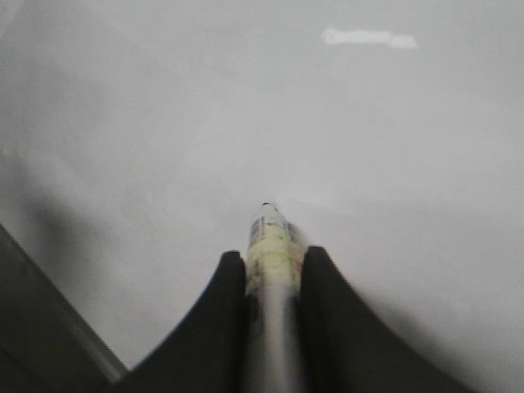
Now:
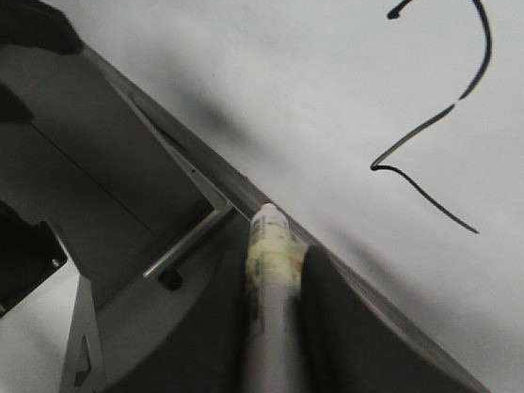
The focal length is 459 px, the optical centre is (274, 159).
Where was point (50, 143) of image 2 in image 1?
out of view
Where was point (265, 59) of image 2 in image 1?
[142, 243]
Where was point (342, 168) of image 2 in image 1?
hidden
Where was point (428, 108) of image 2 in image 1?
hidden
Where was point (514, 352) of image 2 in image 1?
out of view
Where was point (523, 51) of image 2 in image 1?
[369, 261]
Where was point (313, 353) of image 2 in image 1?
on the gripper
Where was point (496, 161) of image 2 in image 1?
hidden
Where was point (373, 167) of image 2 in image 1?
hidden
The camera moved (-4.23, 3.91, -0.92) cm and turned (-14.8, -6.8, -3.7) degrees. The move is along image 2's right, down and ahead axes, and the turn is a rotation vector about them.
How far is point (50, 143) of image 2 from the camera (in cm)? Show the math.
Match in image 1: out of view, so can't triangulate
Depth by eye ≈ 109.5 cm
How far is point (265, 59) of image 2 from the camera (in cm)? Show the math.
Match in image 1: (142, 243)
Lens distortion: small
Corrected for the turn = (142, 243) rotated by (14.8, 6.8, 3.7) degrees = (199, 116)
Shift in x = 199 − 265 = -66 px
Pixels from centre = 199 − 274 = -75 px
Depth = (focal length × move right − pixels from centre × move ahead) ÷ shift = (459 × (-4.23) − (-75) × (-0.92)) ÷ (-66) = (-1941.57 − 69) ÷ (-66) = -2010.57 ÷ (-66) = 30.5 cm
